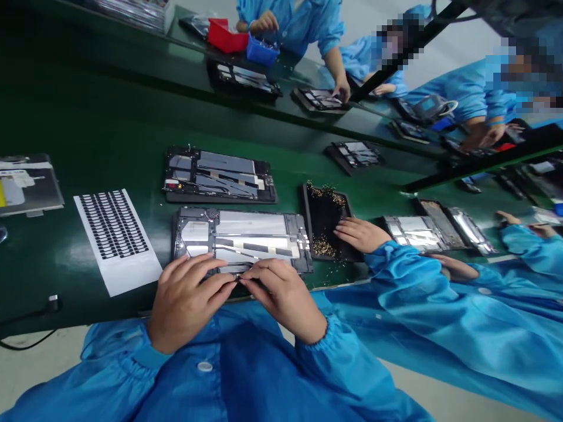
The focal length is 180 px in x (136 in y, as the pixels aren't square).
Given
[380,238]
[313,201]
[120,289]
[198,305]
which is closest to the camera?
[198,305]

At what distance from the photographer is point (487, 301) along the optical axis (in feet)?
1.248

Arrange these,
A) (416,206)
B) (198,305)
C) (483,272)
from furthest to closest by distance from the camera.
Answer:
(416,206), (483,272), (198,305)

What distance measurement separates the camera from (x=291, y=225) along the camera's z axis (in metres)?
0.377

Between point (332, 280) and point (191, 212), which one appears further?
point (332, 280)

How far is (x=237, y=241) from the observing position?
0.301 metres

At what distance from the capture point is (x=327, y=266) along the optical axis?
0.426 meters

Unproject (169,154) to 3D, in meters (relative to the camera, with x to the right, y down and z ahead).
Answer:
(-0.233, -0.158, 0.345)

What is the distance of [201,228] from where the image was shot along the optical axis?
10.98 inches

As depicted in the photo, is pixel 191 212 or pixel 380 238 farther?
pixel 380 238

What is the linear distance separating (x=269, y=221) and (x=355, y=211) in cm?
34.8

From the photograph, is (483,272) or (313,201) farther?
(483,272)

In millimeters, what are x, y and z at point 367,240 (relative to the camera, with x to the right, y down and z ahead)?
(175, 86, 447)

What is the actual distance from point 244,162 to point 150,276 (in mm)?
369

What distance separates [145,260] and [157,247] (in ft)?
0.107

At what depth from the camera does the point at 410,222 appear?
0.688 m

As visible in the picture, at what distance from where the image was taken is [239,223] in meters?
0.319

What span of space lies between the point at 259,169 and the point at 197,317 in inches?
15.74

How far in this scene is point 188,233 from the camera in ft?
0.870

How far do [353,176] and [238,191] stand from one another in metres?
0.466

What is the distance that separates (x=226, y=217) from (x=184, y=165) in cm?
18.0

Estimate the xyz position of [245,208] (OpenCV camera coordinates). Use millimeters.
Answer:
(-79, -8, 391)

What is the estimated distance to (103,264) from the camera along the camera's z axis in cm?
21.9
